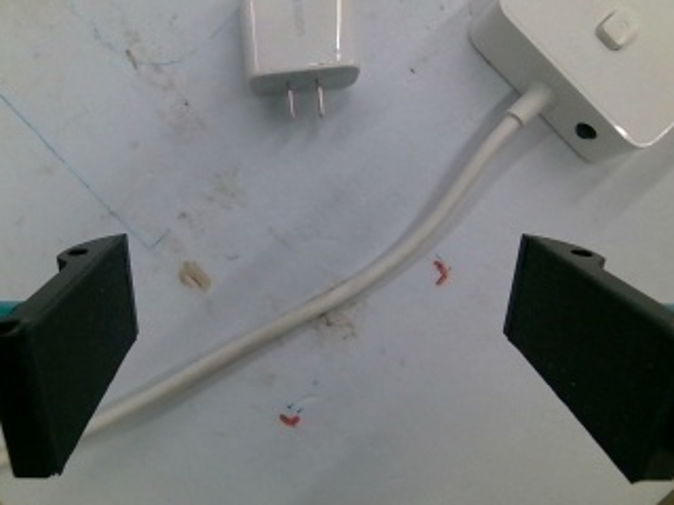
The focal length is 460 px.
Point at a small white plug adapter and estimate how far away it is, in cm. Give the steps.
Pixel: (298, 30)
Opposite edges: (246, 60), (355, 52)
Apparent size = sqrt((355 - 246)^2 + (60 - 52)^2) = 109 px
Physical size ≈ 4.5 cm
Depth = focal length * physical size / apparent size = 460 * 4.5 / 109 = 19.0 cm
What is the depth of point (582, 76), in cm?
17.9
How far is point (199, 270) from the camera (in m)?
0.214
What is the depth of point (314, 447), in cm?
21.2
